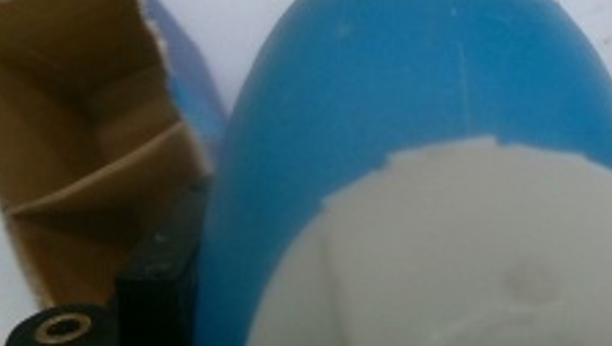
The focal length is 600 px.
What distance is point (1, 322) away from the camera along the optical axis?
0.469 m

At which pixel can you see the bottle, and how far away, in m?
(424,119), 0.075 m

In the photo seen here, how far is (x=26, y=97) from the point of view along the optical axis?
0.370 m

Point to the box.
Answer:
(72, 174)

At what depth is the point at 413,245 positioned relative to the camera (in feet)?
0.215

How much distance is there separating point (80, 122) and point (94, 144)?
0.065 feet

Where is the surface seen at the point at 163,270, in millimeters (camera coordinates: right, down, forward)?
(-21, 14, 88)

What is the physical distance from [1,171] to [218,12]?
218mm

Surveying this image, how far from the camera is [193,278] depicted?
91 mm

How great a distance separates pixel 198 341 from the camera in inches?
3.43

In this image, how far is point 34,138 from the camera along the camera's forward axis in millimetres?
361

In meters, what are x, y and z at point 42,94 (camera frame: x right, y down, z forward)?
(-0.169, -0.051, 0.396)

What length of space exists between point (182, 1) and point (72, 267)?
9.16 inches

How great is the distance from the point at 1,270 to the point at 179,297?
44.3cm

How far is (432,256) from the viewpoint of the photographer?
0.211 feet

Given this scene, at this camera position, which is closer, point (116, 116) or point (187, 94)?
point (187, 94)

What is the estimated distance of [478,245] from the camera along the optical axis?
0.064 metres
